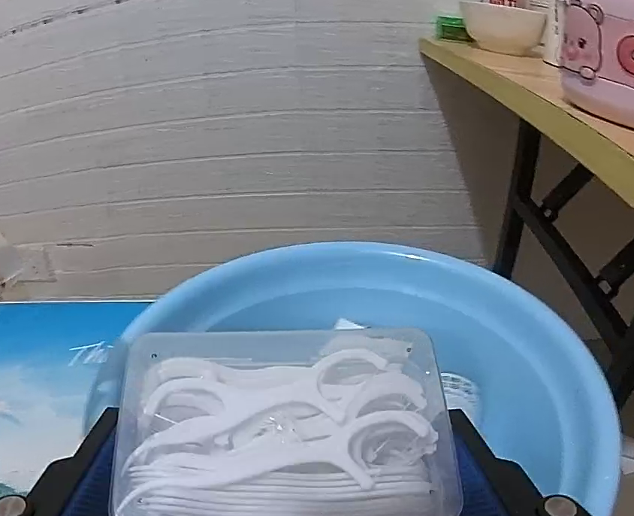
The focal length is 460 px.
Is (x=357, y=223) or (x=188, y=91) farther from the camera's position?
(x=357, y=223)

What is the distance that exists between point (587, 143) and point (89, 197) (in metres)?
0.868

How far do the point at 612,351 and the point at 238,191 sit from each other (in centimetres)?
66.9

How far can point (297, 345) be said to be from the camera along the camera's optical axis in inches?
4.57

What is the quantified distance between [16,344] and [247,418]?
37.7 cm

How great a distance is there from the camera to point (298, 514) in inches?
3.40

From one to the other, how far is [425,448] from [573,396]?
0.151m

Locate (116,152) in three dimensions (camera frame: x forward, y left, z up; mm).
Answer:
(794, 374, 205)

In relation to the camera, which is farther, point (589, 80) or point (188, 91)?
point (188, 91)

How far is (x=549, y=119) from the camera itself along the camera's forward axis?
0.963 ft

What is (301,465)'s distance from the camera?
0.094 m

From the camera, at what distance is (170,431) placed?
96mm

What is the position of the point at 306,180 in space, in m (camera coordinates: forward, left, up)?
(0.830, 0.018, 0.140)

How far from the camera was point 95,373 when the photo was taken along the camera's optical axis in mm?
335

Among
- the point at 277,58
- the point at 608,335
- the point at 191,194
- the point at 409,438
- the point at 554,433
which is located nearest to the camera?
the point at 409,438

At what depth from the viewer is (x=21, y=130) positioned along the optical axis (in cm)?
75.6

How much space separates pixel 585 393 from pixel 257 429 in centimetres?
17.8

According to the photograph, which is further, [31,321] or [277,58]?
[277,58]

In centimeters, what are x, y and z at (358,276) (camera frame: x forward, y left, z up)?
(31.0, -2.8, -1.2)

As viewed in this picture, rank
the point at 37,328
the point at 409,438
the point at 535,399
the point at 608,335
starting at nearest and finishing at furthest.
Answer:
the point at 409,438 < the point at 535,399 < the point at 37,328 < the point at 608,335

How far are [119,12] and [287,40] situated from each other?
297 millimetres

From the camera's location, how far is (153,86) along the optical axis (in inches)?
28.86

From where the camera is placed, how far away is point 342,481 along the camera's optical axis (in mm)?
92
